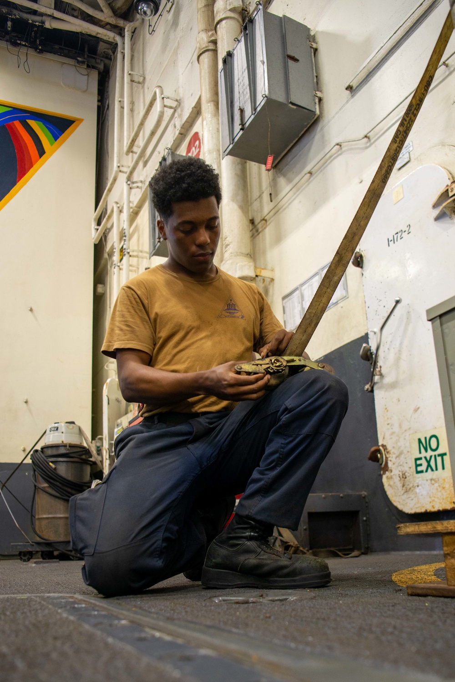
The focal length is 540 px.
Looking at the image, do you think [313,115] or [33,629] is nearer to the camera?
[33,629]

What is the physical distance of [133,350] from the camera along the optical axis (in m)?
1.41

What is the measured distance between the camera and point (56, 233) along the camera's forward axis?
19.7ft

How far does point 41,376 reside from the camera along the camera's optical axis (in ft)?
17.9

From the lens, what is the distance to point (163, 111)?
4668 mm

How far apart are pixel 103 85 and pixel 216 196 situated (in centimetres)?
633

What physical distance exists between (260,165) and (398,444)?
7.03 feet

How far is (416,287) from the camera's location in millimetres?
2117

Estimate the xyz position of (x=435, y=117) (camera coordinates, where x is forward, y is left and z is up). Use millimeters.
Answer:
(2129, -818, 879)

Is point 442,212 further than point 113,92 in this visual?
No

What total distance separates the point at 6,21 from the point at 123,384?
6376 millimetres

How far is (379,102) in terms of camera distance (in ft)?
8.26

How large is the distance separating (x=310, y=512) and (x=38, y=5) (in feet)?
18.9

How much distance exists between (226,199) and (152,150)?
7.43ft

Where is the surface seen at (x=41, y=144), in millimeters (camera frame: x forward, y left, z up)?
(6148, 2113, 2232)

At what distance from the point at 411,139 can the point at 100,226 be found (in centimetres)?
429

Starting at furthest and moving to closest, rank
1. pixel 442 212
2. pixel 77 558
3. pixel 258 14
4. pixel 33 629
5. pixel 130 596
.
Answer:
pixel 77 558 → pixel 258 14 → pixel 442 212 → pixel 130 596 → pixel 33 629

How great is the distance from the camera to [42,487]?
155 inches

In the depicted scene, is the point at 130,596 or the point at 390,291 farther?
the point at 390,291

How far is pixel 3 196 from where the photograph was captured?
5.83 metres

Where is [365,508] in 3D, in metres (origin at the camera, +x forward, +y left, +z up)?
(2.37, -0.60, -0.73)

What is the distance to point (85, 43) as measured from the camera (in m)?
6.60

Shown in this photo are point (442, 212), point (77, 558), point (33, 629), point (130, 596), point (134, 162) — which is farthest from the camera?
point (134, 162)
